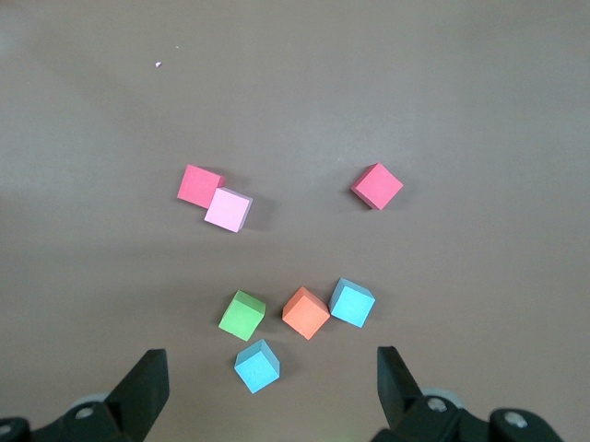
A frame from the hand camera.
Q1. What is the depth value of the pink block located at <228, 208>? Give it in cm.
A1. 59.9 centimeters.

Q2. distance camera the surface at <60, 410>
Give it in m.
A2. 0.701 meters.

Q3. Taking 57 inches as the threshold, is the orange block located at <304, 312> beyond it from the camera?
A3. Nope.

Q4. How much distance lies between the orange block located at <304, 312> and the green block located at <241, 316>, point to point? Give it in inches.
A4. 4.4 inches.

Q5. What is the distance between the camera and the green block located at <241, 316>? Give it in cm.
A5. 62.9 centimeters.

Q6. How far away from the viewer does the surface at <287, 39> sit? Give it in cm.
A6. 63.5 centimeters.

